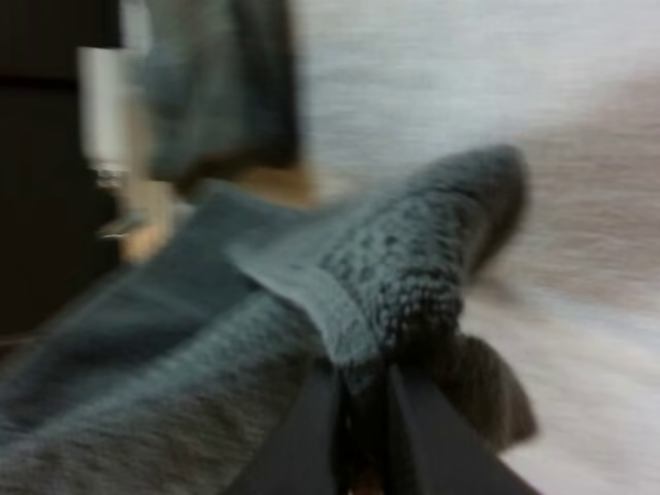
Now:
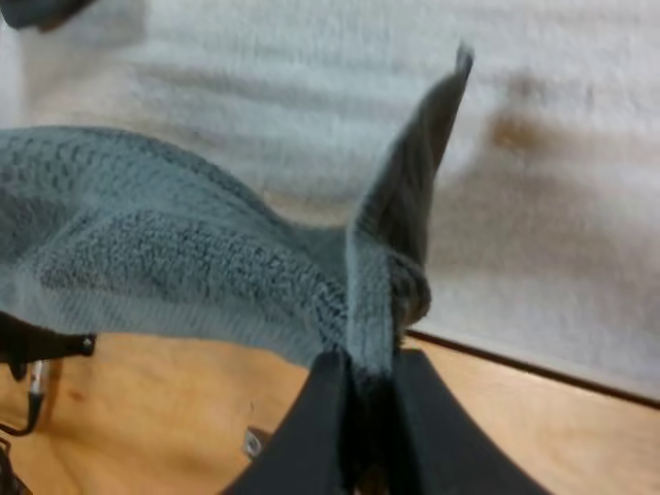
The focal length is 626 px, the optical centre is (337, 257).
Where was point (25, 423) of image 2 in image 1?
out of view
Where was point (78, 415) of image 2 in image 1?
out of view
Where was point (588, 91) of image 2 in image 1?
out of view
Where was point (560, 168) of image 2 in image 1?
out of view
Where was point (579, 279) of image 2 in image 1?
out of view
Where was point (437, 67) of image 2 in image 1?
out of view
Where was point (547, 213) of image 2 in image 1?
out of view
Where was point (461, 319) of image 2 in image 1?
out of view
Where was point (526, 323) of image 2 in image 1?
out of view
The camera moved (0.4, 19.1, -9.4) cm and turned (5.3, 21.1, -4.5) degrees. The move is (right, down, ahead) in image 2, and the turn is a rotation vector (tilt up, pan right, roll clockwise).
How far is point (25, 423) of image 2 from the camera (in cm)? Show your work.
In image 1: out of view, so can't triangulate
Depth ~ 60.3 cm
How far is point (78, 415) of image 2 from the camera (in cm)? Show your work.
In image 1: out of view, so can't triangulate
Depth ~ 56.2 cm
